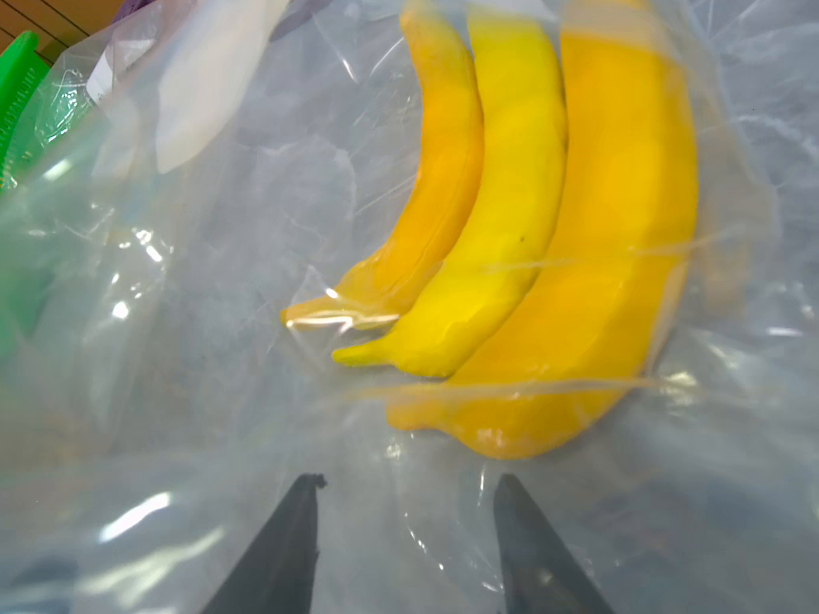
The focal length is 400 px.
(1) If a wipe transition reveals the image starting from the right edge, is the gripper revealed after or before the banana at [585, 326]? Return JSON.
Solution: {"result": "after"}
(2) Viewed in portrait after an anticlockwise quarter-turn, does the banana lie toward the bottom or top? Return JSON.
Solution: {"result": "top"}
